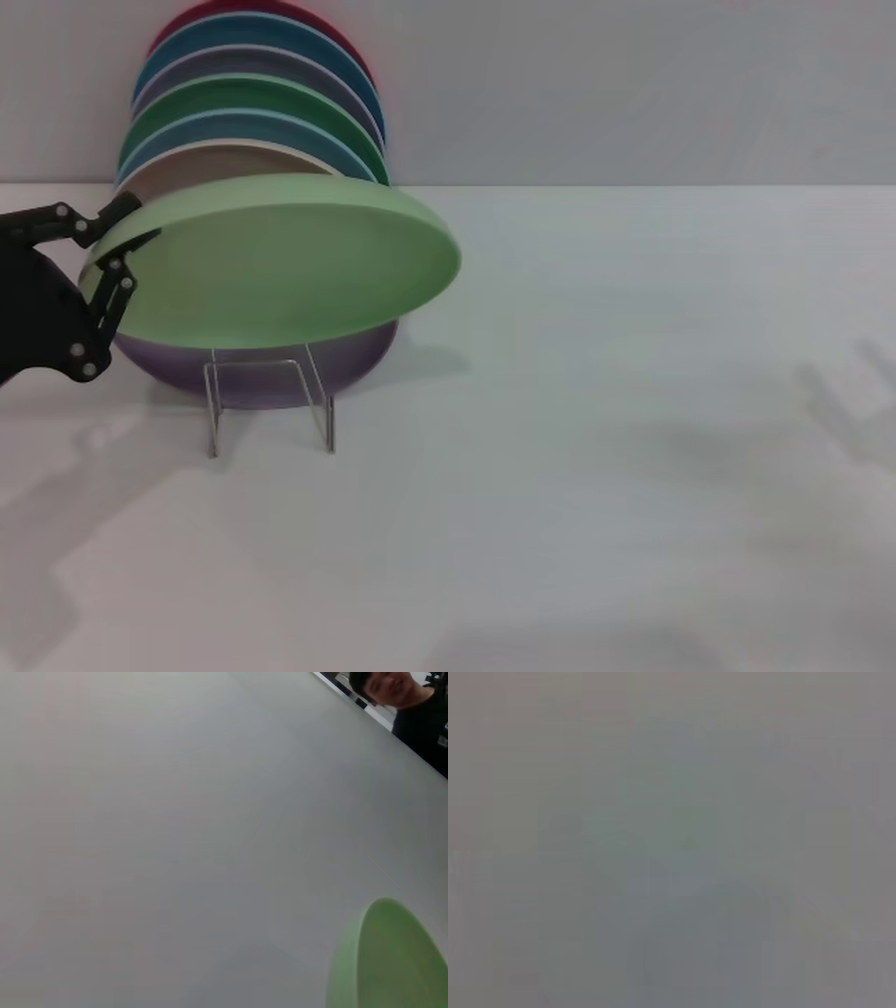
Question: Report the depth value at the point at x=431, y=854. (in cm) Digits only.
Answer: 100.1

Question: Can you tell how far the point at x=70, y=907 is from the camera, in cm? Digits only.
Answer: 48.2

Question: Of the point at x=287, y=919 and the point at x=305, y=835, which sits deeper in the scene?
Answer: point at x=305, y=835

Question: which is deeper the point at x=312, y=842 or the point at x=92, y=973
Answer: point at x=312, y=842

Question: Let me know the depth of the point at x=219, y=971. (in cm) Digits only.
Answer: 54.7

